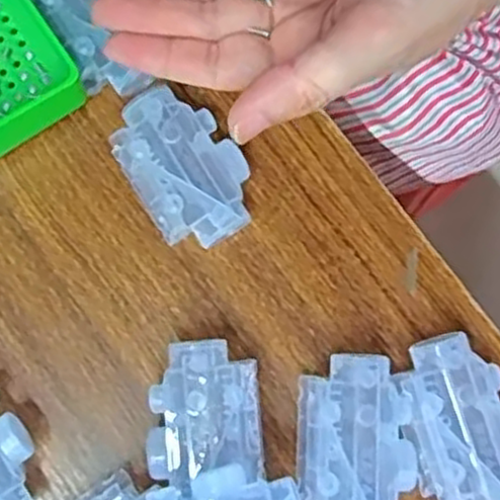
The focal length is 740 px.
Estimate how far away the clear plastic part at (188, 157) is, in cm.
32.2
